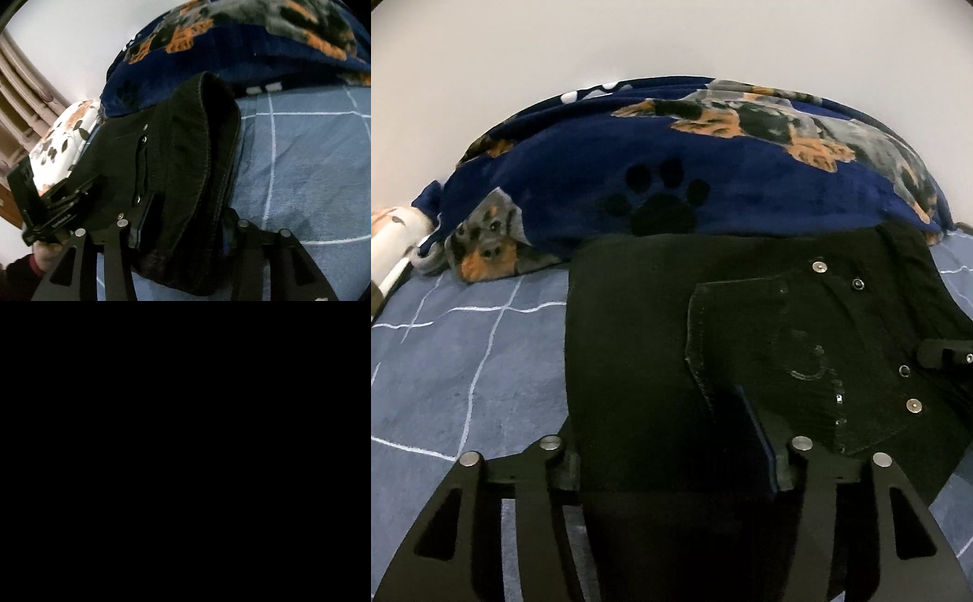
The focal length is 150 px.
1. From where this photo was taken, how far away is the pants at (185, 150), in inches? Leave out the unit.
3.9
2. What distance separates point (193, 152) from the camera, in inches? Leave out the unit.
3.8
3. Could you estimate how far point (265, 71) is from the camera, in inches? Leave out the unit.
5.2
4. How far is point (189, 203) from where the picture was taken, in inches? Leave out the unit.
3.0
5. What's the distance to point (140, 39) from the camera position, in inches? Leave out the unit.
10.7
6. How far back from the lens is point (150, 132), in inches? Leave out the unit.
6.0
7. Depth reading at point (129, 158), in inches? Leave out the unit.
6.7
